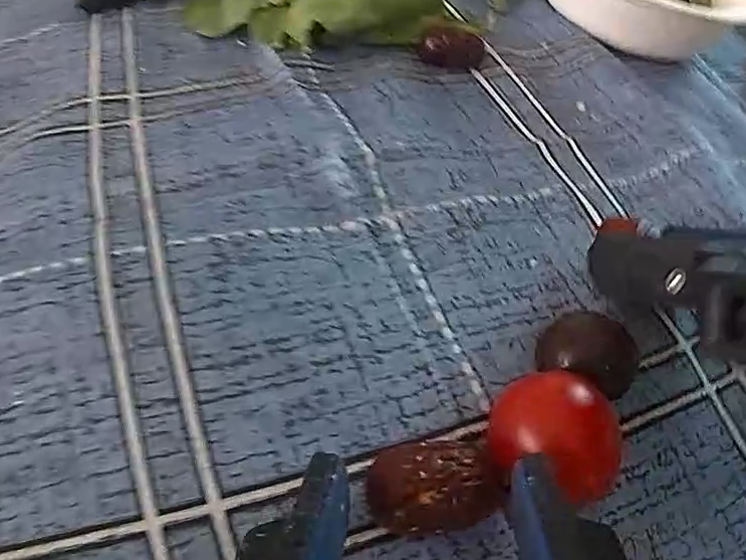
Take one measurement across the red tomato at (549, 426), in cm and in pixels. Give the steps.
True size ≈ 3.1 cm
Opposite edges: (494, 400), (620, 461)
Size in the image = sqrt((620 - 494)^2 + (461 - 400)^2) = 140 px
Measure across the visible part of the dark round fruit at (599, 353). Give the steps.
True size ≈ 2.7 cm
Opposite edges: (541, 329), (637, 369)
Size in the image = sqrt((637 - 541)^2 + (369 - 329)^2) = 104 px
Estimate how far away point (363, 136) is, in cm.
20.1
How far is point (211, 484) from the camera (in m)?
0.12
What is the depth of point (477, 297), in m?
0.17
